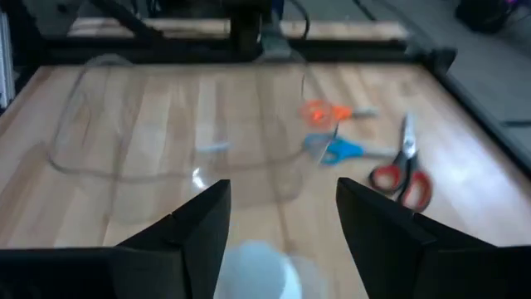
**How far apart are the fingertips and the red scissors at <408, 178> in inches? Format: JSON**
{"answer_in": 11.7}

